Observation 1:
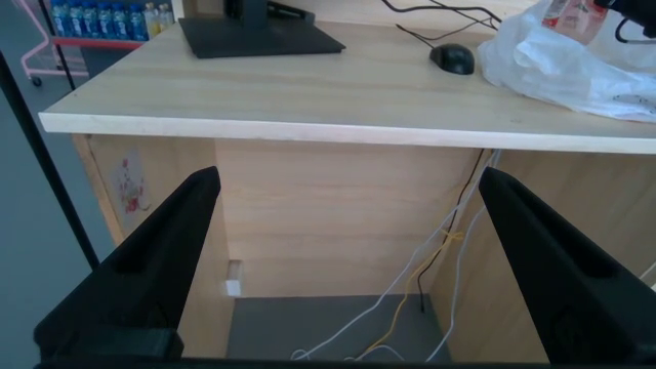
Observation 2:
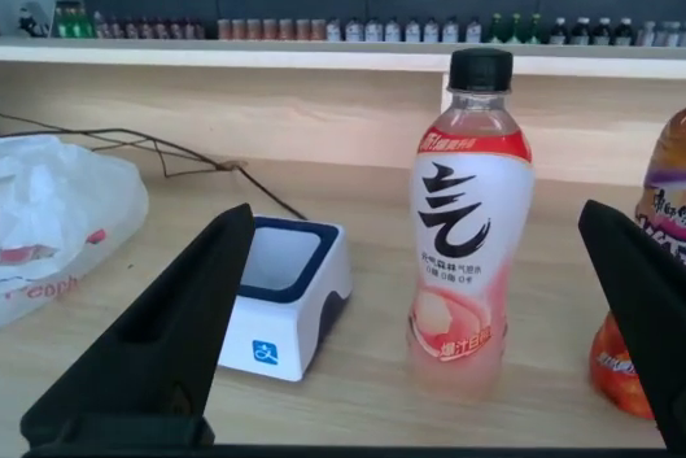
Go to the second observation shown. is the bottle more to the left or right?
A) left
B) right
B)
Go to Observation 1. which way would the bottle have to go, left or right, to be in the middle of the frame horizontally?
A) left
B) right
B)
